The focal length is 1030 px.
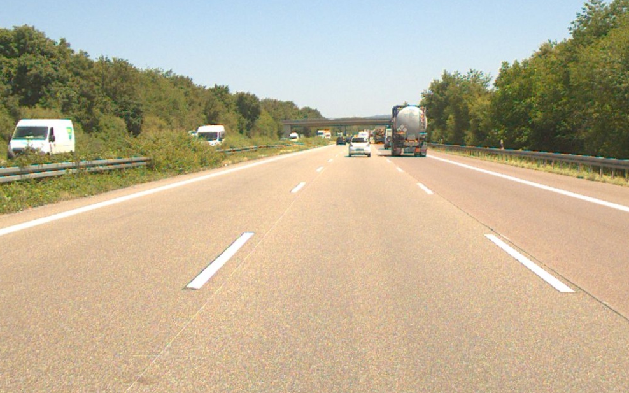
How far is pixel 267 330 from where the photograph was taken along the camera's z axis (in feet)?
27.0

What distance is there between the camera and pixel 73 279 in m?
11.1

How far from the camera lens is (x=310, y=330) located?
8.21m

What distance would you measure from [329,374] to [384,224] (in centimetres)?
1139

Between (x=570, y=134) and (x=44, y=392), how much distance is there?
7098 cm

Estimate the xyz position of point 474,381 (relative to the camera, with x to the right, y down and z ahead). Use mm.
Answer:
(1016, 1112, 6538)

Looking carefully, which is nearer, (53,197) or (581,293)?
(581,293)

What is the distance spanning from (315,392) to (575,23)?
75.7 meters

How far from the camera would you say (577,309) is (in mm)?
9142

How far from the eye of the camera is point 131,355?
287 inches

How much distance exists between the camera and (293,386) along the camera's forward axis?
252 inches

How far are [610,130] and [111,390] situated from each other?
56.5 m

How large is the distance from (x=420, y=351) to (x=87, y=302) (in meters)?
3.60

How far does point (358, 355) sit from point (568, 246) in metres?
7.73

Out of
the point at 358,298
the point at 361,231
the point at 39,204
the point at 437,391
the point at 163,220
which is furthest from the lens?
the point at 39,204

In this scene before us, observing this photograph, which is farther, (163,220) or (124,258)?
(163,220)

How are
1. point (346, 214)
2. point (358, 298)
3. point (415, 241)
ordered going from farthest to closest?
point (346, 214) → point (415, 241) → point (358, 298)

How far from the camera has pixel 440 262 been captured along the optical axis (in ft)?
41.3

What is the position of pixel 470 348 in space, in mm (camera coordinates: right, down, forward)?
(1138, 1051, 7518)

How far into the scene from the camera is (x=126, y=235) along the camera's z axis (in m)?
15.9

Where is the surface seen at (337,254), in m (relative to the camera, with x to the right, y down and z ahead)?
(0.31, 0.71, 13.38)

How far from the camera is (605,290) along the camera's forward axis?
10.3 meters

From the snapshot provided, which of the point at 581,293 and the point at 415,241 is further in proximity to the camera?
the point at 415,241
